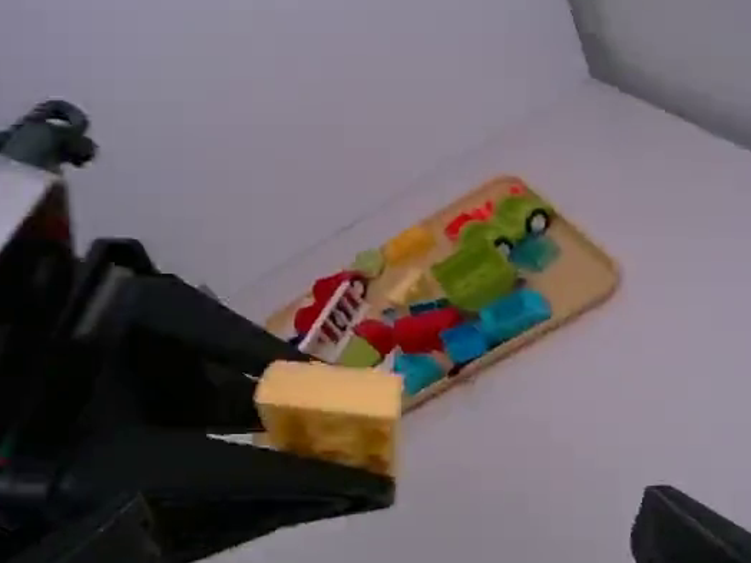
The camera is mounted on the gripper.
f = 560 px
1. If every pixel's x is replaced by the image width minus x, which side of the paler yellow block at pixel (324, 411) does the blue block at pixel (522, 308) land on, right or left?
left
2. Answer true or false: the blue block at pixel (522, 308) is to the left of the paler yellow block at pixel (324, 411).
false
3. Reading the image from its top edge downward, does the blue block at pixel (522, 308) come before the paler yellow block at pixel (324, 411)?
yes
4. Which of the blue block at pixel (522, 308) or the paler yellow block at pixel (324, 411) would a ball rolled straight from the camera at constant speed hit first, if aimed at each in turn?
the paler yellow block
